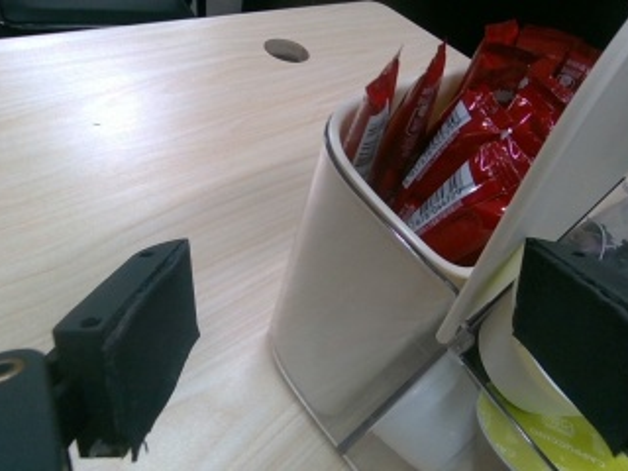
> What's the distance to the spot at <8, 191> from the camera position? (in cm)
approx. 25 cm
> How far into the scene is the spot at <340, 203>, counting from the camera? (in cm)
approx. 13 cm
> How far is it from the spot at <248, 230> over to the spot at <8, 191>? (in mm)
approx. 145 mm
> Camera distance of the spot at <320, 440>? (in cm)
approx. 21 cm
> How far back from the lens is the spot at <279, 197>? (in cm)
approx. 31 cm
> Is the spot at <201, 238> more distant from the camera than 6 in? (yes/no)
yes
